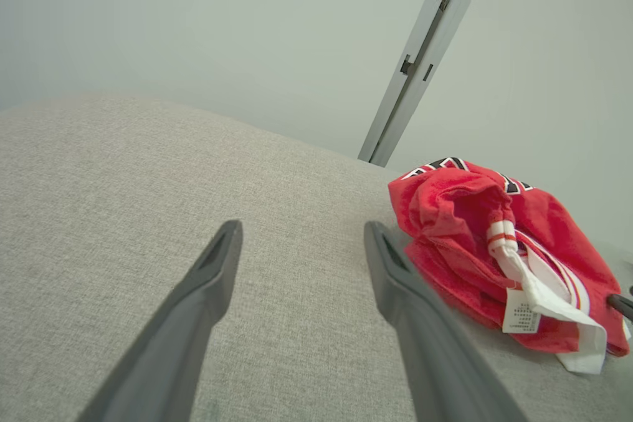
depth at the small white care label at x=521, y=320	20.9 cm
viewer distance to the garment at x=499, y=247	20.7 cm
